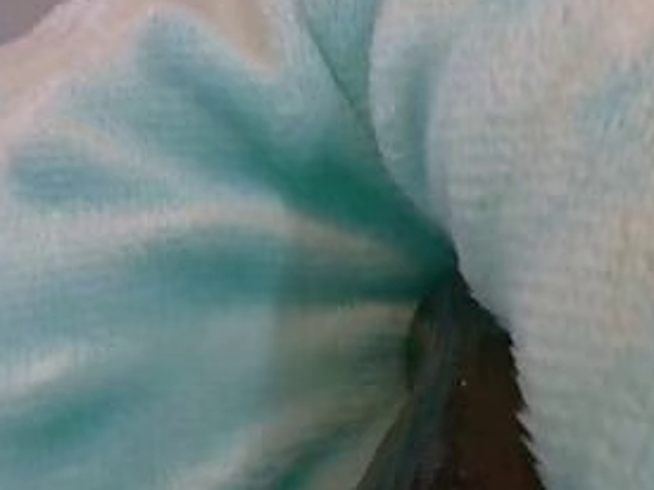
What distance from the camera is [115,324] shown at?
9.4cm

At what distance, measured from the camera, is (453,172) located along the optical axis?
0.074 m

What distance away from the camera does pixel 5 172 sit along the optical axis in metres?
0.096

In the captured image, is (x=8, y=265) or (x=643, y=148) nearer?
(x=643, y=148)

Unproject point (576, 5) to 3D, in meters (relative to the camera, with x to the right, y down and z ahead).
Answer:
(0.018, -0.018, 0.069)

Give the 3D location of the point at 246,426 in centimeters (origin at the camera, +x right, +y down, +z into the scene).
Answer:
(-0.7, 1.7, 9.7)

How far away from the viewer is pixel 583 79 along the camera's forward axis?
0.065m

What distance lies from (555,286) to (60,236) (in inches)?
1.98

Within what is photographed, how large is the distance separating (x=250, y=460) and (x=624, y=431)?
4.7 centimetres

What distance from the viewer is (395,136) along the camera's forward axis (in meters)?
0.088

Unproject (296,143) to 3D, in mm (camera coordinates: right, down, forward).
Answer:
(-3, -10, 98)

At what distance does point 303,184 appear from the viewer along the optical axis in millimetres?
101

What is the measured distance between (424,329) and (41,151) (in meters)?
0.040

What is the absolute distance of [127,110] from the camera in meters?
0.099

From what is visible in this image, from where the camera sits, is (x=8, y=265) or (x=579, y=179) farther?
(x=8, y=265)

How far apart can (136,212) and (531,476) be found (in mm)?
49

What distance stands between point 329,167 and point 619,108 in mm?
41

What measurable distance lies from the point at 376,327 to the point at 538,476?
0.042 m

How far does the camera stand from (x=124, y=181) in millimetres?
97

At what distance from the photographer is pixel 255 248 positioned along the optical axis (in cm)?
9.9

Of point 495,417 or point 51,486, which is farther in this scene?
point 51,486
